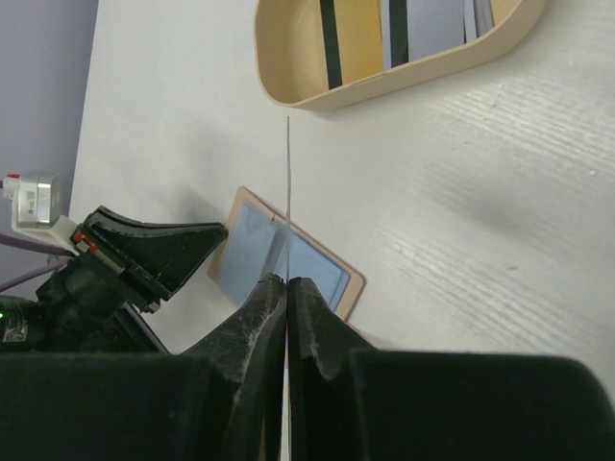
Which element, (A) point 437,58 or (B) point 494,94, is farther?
(B) point 494,94

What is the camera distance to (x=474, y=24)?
0.240 metres

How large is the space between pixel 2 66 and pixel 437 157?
626 mm

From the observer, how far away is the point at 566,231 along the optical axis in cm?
23.1

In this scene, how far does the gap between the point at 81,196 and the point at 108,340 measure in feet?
0.802

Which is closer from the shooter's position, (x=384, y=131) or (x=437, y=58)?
(x=437, y=58)

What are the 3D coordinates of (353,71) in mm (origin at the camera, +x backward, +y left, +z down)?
(-298, -33, -114)

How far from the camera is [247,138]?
386 millimetres

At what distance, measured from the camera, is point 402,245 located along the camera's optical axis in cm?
29.5

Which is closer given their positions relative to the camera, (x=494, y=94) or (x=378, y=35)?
(x=494, y=94)

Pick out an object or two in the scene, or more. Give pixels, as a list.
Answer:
- holder (318,270)

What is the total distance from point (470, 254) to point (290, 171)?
0.163 m

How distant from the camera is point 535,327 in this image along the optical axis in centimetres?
24.5

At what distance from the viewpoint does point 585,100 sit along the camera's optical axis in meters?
0.220

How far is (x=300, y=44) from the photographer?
1.065ft

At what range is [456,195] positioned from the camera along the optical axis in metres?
0.268

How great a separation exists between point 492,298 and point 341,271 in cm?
11.3

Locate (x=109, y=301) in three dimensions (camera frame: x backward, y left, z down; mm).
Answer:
(-361, 176, 63)
